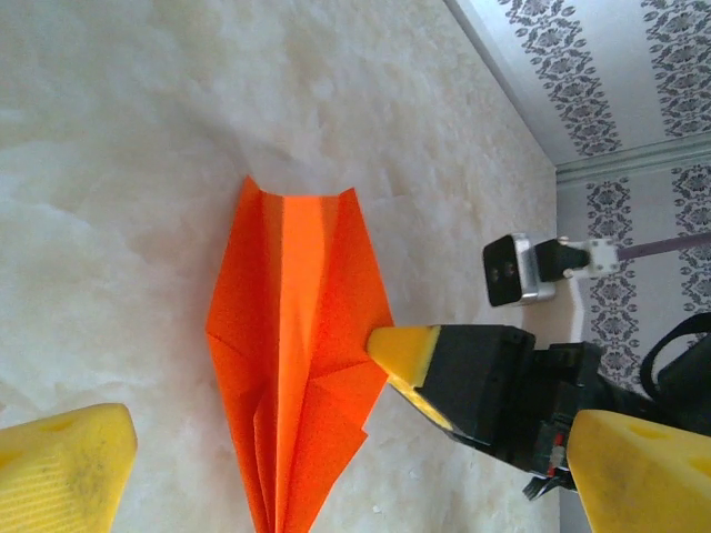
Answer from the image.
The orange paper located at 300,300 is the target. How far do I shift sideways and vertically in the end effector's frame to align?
left 2.5 centimeters, down 3.5 centimeters

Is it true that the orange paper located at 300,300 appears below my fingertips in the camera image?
no

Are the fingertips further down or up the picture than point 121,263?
down

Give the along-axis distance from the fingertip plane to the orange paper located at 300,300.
around 11.6 centimeters

